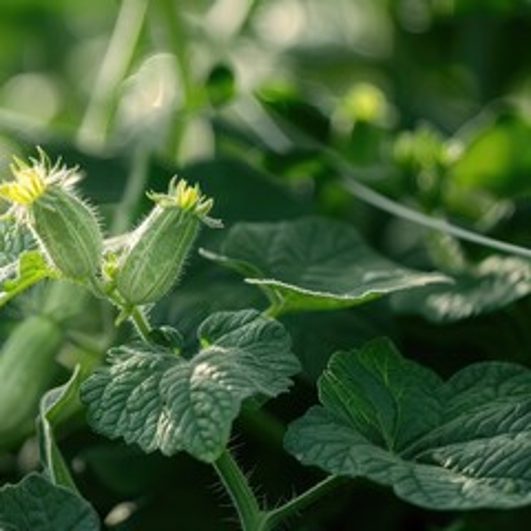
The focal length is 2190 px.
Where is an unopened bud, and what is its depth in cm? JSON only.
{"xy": [162, 244], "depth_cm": 60.1}
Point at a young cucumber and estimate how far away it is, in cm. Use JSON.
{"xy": [16, 379], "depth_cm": 68.7}
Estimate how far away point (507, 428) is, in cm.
59.4
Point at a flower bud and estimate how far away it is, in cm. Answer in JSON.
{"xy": [56, 215], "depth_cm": 59.8}
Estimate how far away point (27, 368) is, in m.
0.69
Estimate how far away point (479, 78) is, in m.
0.91
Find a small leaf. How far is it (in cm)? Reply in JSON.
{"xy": [315, 264], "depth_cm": 68.6}
